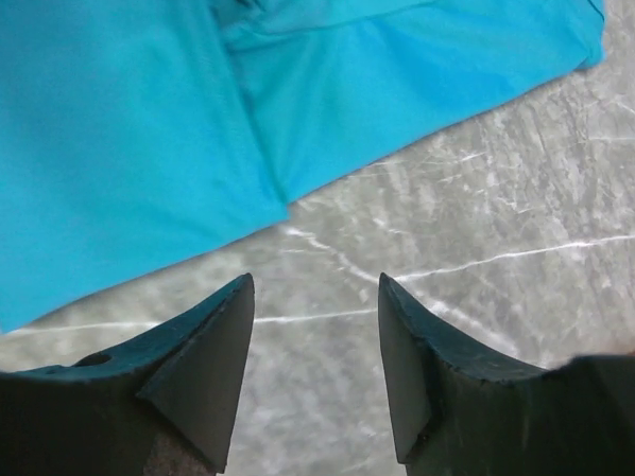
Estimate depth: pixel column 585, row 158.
around 291mm
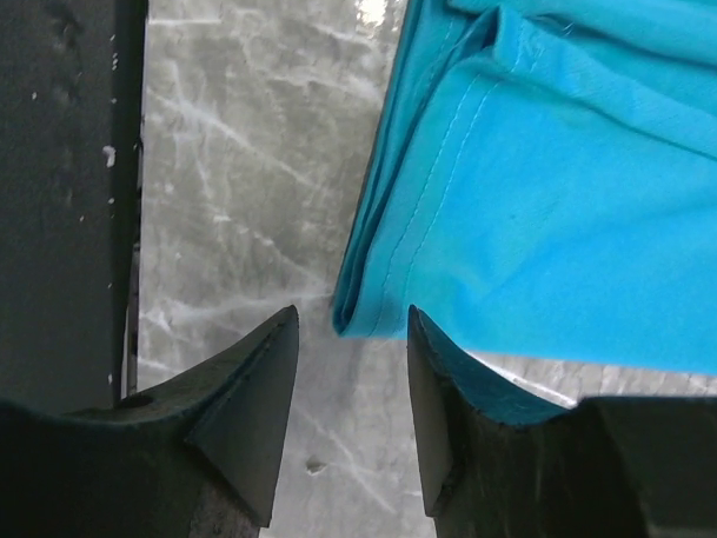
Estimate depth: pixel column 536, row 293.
around 188mm
